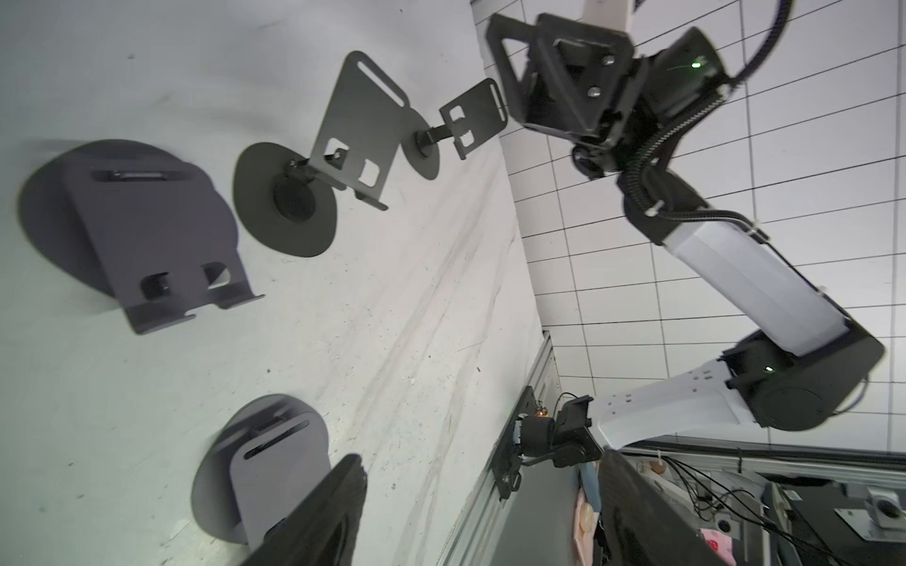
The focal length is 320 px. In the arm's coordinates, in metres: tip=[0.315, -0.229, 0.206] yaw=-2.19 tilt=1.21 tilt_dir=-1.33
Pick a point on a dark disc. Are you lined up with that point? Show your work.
Dark disc: pixel (284, 207)
Spot straight below the gripper: (469, 464)
Offset right in the image ≈ 0.024 m (as if seen from straight overhead; perspective puts the point's pixel left of the landing spot)
Offset up in the image ≈ 0.150 m
Image right, in the arm's axes = (cos(yaw), sin(yaw)) = (cos(-2.19), sin(-2.19)) = (-0.580, -0.814)
Image up, in the arm's axes = (-sin(yaw), cos(yaw)) = (0.814, -0.580)
Move = offset right × image right + offset up × image up = 0.024 × (-0.580, -0.814) + 0.150 × (0.814, -0.580) = (0.108, -0.107) m
Target = tip + move = (0.315, -0.229) + (0.108, -0.107) = (0.423, -0.336) m
Length of the move = √(0.108² + (-0.107)²) = 0.152 m
Lined up (within 0.02 m)? 0.152 ≥ 0.02, so no
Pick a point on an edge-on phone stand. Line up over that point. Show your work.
Edge-on phone stand: pixel (127, 217)
Spot straight below the gripper: (469, 464)
Offset right in the image ≈ -0.054 m
Offset up in the image ≈ 0.099 m
Image right, in the arm's axes = (cos(yaw), sin(yaw)) = (cos(-2.19), sin(-2.19)) = (-0.580, -0.814)
Image up, in the arm's axes = (-sin(yaw), cos(yaw)) = (0.814, -0.580)
Move = offset right × image right + offset up × image up = -0.054 × (-0.580, -0.814) + 0.099 × (0.814, -0.580) = (0.112, -0.013) m
Target = tip + move = (0.315, -0.229) + (0.112, -0.013) = (0.427, -0.242) m
Length of the move = √(0.112² + (-0.013)²) = 0.113 m
Lined up before moving (within 0.02 m)? 0.113 ≥ 0.02, so no
